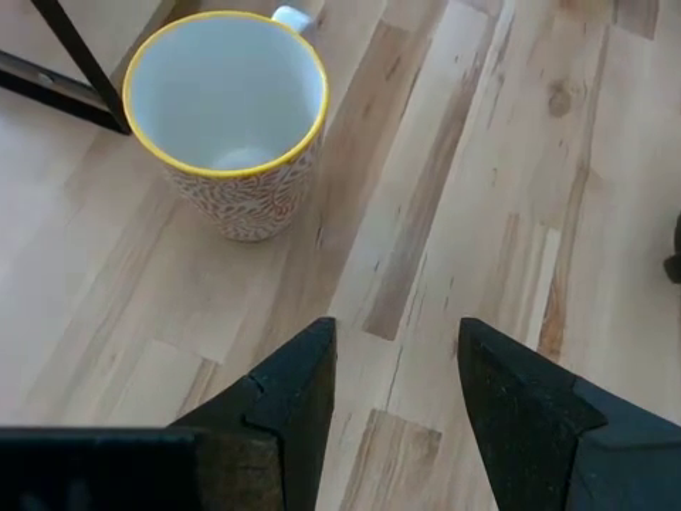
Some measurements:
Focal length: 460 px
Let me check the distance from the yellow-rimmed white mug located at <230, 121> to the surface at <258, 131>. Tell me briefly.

Roughly 0.020 m in a straight line.

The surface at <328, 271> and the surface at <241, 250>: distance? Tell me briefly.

roughly 0.055 m

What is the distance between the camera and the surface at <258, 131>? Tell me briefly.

Somewhere near 0.289 m.

